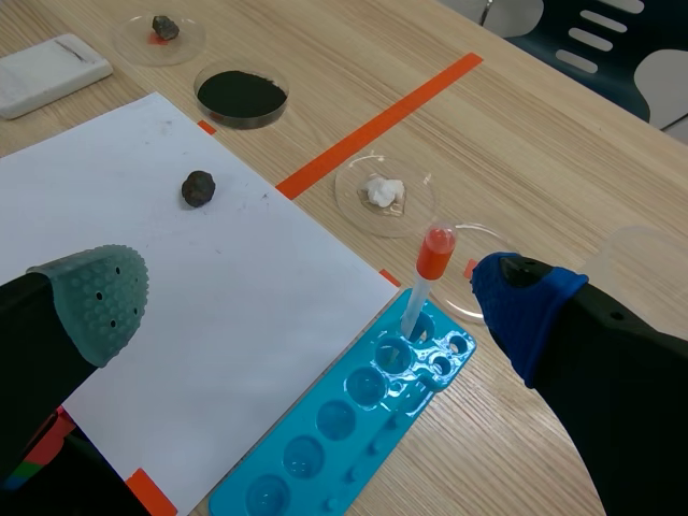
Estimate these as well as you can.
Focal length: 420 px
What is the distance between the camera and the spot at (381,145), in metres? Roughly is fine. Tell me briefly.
In this image, the depth of the spot at (381,145) is roughly 0.40 metres.
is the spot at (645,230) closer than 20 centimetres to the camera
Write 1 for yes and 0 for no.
0
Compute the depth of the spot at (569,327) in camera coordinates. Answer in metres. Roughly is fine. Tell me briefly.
The spot at (569,327) appears at a camera distance of 0.08 metres.
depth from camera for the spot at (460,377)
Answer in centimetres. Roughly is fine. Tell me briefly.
Relative to the camera, the spot at (460,377) sits at a depth of 30 centimetres.
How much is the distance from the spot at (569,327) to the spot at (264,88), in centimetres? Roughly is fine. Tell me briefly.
Between the spot at (569,327) and the spot at (264,88), the distance is 40 centimetres.
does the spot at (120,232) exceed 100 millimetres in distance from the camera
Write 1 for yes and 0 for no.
1
